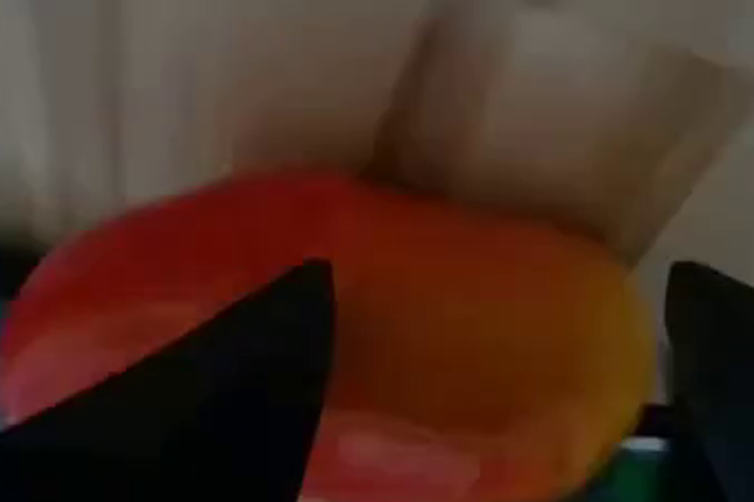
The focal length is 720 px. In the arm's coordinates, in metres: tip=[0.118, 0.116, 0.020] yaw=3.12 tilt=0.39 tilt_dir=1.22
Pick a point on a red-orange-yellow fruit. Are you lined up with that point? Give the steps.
Red-orange-yellow fruit: at (399, 348)
Going straight down, the gripper lands at: (529, 140)
Gap right in the picture ≈ -0.017 m
Gap up in the picture ≈ -0.008 m
Picture right, in the arm's axes = (cos(yaw), sin(yaw)) = (cos(3.12), sin(3.12)) = (-1.000, 0.022)
Picture up, in the arm's axes = (-sin(yaw), cos(yaw)) = (-0.022, -1.000)
Move = gap right × picture right + gap up × picture up = -0.017 × (-1.000, 0.022) + (-0.008) × (-0.022, -1.000) = (0.017, 0.008) m
New position = tip + move = (0.118, 0.116) + (0.017, 0.008) = (0.135, 0.124) m
Distance to move = √(0.017² + 0.008²) = 0.019 m
Lined up (within 0.02 m)? 0.019 < 0.02, so yes
